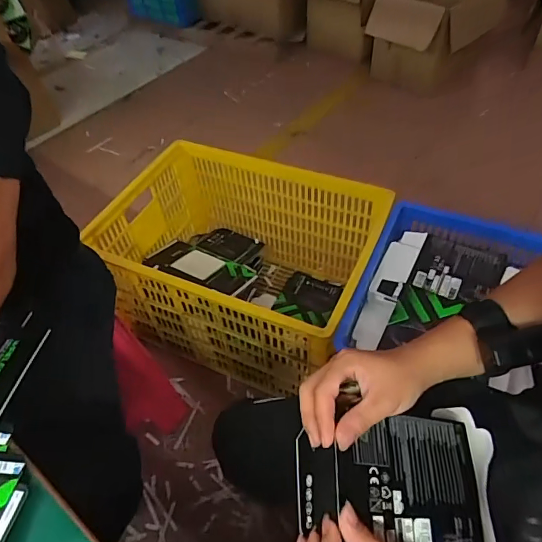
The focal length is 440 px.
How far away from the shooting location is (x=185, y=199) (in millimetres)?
1456

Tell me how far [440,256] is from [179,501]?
875 mm

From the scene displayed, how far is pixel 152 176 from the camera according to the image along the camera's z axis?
1.29m

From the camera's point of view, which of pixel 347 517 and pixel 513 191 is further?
pixel 513 191

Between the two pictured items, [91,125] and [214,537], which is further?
[91,125]

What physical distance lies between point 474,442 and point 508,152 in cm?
211.6

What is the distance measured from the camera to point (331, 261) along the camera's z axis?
4.819 feet

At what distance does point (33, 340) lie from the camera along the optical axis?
50.3 cm

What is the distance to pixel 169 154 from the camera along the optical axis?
1325 mm

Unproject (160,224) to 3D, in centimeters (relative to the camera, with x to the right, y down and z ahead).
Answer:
(-36.0, -15.1, 144.1)

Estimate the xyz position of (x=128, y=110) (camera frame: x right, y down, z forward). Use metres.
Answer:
(-0.764, -0.858, 2.358)

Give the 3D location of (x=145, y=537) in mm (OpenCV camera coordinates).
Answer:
(-298, 635, 1050)

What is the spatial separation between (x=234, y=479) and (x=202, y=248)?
884 millimetres

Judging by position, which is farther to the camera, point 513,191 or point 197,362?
point 513,191

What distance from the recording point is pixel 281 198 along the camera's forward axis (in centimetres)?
134.2

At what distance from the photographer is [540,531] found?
38.0 cm

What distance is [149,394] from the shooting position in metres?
1.15

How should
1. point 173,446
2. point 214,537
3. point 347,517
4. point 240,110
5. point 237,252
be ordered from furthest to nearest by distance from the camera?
point 240,110 > point 237,252 > point 173,446 > point 214,537 > point 347,517

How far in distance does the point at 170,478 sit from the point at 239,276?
57.4cm

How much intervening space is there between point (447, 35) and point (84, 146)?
187.6cm

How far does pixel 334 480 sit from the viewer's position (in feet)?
1.30

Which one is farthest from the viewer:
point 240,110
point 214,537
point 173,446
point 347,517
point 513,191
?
point 240,110

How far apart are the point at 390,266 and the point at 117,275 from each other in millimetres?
694
